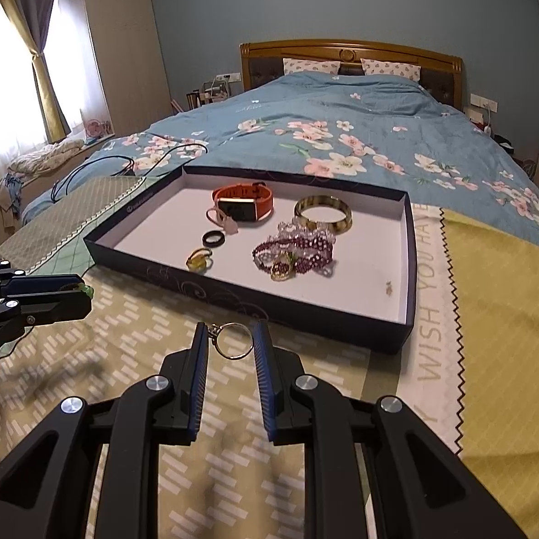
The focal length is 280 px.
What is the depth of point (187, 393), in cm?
7.8
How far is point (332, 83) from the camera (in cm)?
148.0
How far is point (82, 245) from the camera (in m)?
0.316
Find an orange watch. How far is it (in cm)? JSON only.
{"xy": [246, 202], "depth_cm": 28.3}
